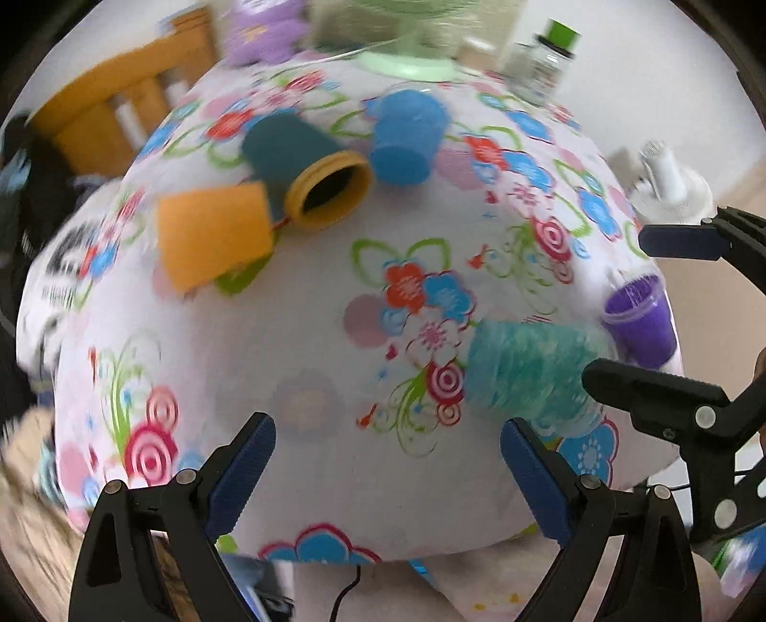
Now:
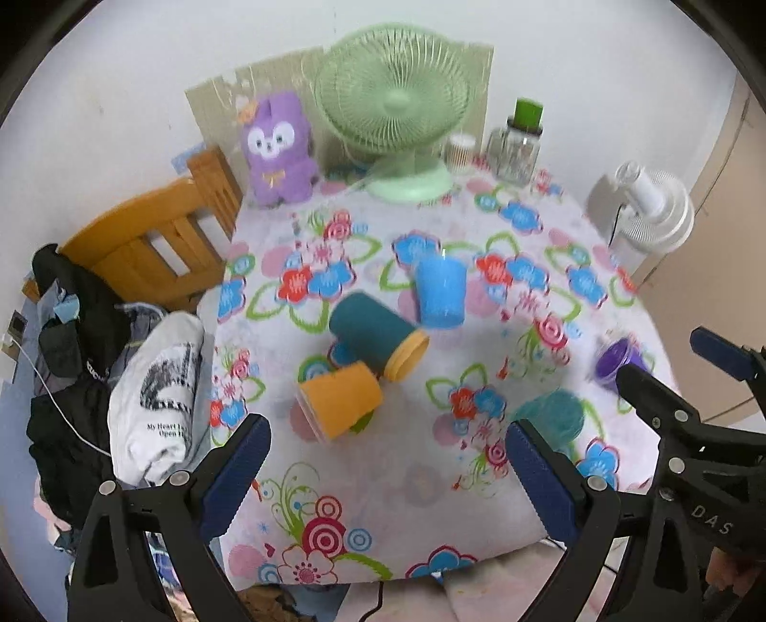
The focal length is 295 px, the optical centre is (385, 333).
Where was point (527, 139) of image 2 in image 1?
[552, 58]
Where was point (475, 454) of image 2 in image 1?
[408, 372]
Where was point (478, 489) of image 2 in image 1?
[403, 436]
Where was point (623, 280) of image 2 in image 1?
[639, 231]
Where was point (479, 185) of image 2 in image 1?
[487, 88]
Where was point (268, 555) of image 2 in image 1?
[91, 465]
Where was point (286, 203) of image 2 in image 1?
[259, 64]
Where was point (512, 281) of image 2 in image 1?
[507, 168]
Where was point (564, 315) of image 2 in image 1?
[569, 228]
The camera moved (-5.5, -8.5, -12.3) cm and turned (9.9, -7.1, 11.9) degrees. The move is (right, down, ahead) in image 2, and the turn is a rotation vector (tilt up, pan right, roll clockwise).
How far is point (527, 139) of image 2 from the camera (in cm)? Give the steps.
Match in image 1: (552, 58)
Lens distortion: too large to triangulate
Estimated depth ≈ 41.8 cm
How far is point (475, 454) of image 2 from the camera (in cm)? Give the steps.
Match in image 1: (408, 372)
Lens distortion: too large to triangulate
Estimated depth ≈ 30.1 cm
